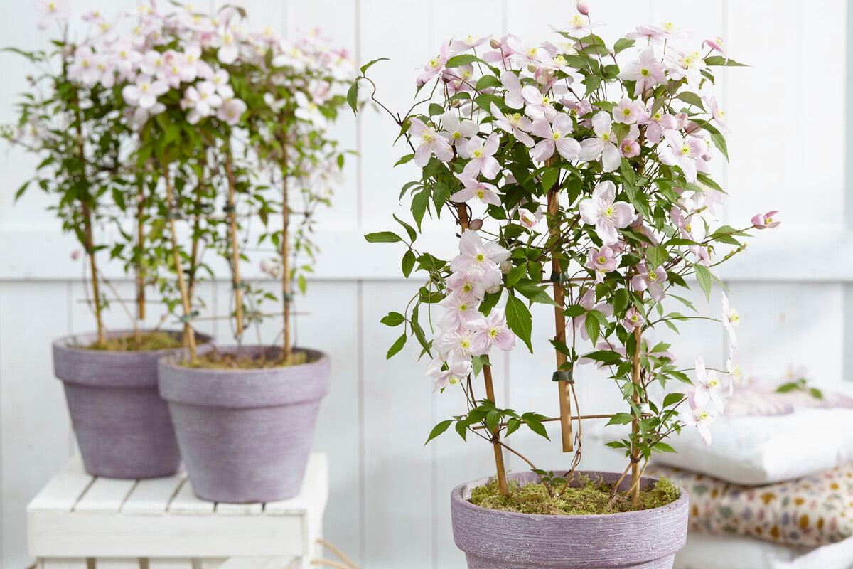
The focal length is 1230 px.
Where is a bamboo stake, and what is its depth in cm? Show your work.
Position in the image: (490, 388)
Opposite edges: (461, 204), (505, 493)
Span in the image = √((505 − 461)² + (493 − 204)²) = 292 px
True span ≈ 25.3 cm
Depth = focal length × true span ÷ span in the image = 1230 × 25.3 ÷ 292 = 106.6 cm
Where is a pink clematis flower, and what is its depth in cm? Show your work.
Position in the image: (606, 213)
Opposite edges: (596, 184), (617, 240)
Span in the image = √((617 − 596)² + (240 − 184)²) = 60 px
True span ≈ 4.7 cm
Depth = focal length × true span ÷ span in the image = 1230 × 4.7 ÷ 60 = 96.3 cm
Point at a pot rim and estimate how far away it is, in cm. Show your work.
Position in the image: (481, 482)
Opposite edges: (451, 497), (687, 501)
Span in the image = √((687 − 451)² + (501 − 497)²) = 236 px
True span ≈ 20.2 cm
Depth = focal length × true span ÷ span in the image = 1230 × 20.2 ÷ 236 = 105.3 cm
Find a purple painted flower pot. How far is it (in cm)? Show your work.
Position in the image: (244, 424)
Opposite edges: (175, 430), (315, 418)
Span in the image = √((315 − 175)² + (430 − 418)²) = 141 px
True span ≈ 17.2 cm
Depth = focal length × true span ÷ span in the image = 1230 × 17.2 ÷ 141 = 150.0 cm
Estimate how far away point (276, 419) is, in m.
1.512
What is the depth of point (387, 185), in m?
1.958
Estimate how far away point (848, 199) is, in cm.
194.2
